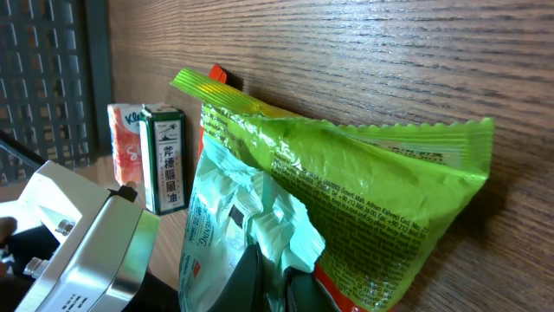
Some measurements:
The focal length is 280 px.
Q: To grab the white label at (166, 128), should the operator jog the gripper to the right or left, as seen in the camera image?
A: Left.
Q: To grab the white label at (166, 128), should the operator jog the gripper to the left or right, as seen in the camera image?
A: Left.
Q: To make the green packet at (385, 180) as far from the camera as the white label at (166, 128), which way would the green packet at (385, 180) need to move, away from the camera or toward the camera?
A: Away from the camera.
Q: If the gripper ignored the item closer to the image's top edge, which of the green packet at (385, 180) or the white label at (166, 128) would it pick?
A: The green packet.
